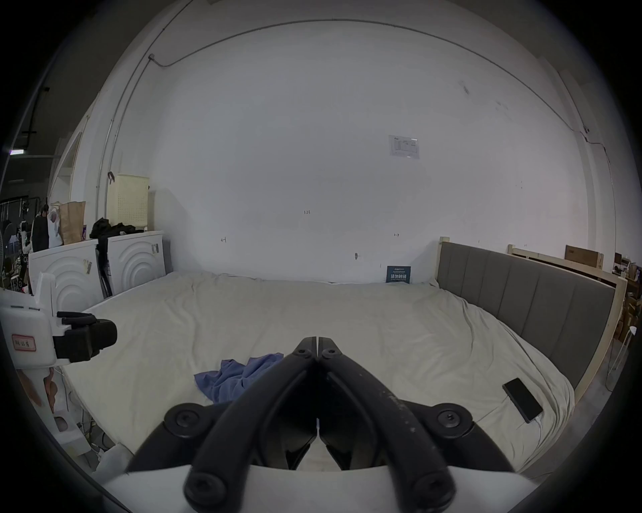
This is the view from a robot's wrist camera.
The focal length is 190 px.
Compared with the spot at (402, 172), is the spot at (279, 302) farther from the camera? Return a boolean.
False
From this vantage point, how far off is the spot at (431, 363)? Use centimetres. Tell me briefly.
About 42.9 centimeters.
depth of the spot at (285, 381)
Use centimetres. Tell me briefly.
It's 6.6 centimeters away.
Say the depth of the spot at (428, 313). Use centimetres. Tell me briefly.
Estimated at 72.7 centimeters.
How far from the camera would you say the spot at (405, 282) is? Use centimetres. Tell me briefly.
124.8 centimeters or so.
